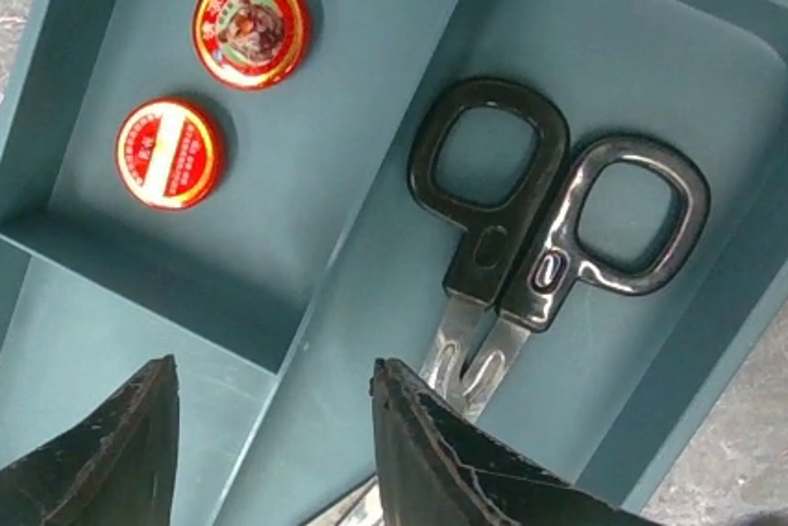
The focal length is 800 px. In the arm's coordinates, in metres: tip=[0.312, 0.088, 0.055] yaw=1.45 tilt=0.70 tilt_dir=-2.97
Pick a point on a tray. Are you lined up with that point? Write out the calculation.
Tray: at (95, 341)
Where the gripper would land, going straight down: (318, 316)
Error right in the image ~ -0.060 m
Error up in the image ~ -0.011 m
Image right, in the arm's axes = (cos(yaw), sin(yaw)) = (cos(1.45), sin(1.45)) = (0.121, 0.993)
Image up, in the arm's axes = (-sin(yaw), cos(yaw)) = (-0.993, 0.121)
Move = error right * image right + error up * image up = -0.060 * (0.121, 0.993) + (-0.011) * (-0.993, 0.121) = (0.004, -0.061) m
Goal = tip + move = (0.312, 0.088) + (0.004, -0.061) = (0.316, 0.027) m
Length of the move = sqrt(0.004**2 + (-0.061)**2) = 0.061 m
Lined up (within 0.02 m)? 0.061 >= 0.02, so no
